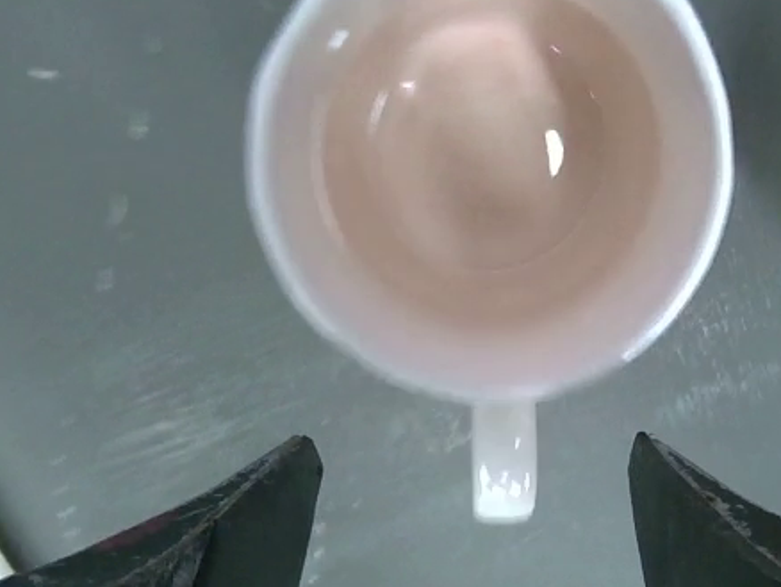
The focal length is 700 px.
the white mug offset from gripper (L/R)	40 mm to the left
